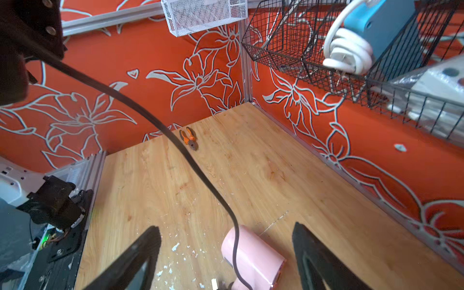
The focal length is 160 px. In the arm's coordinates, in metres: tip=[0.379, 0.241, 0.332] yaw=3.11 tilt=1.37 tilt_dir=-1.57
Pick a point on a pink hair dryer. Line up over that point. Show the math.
Pink hair dryer: at (260, 262)
Going straight down, the gripper lands: below the picture
Gap right in the picture ≈ 0.028 m
Gap up in the picture ≈ 0.061 m
Picture right, in the arm's axes = (cos(yaw), sin(yaw)) = (cos(3.11), sin(3.11)) = (-1.000, 0.032)
Picture up, in the arm's axes = (-sin(yaw), cos(yaw)) = (-0.032, -1.000)
Move = gap right * picture right + gap up * picture up = 0.028 * (-1.000, 0.032) + 0.061 * (-0.032, -1.000) = (-0.030, -0.060) m
New position = tip + move = (0.379, 0.241) + (-0.030, -0.060) = (0.349, 0.181) m
Distance to move = sqrt((-0.030)^2 + (-0.060)^2) = 0.067 m
Lined up before the move (within 0.02 m)? 0.067 >= 0.02, so no
